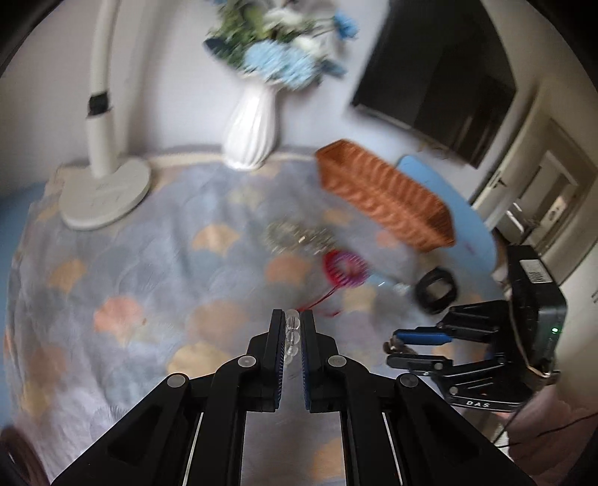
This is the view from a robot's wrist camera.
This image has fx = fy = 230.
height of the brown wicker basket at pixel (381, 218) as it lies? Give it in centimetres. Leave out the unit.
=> 6.5
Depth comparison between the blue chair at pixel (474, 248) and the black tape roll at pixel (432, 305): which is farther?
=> blue chair
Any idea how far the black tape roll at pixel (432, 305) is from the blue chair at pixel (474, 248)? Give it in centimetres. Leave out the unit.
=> 39.2
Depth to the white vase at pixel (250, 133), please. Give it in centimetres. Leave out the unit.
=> 31.7
